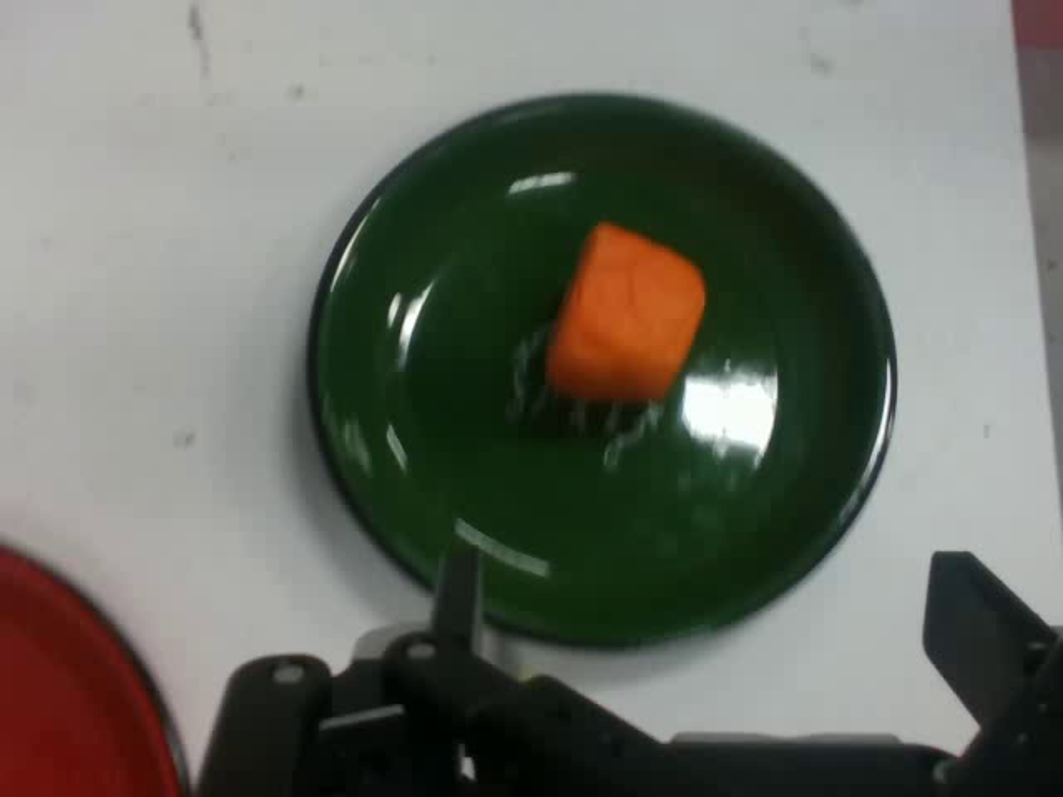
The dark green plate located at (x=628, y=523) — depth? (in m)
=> 0.383m
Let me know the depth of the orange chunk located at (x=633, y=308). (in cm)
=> 36.4cm
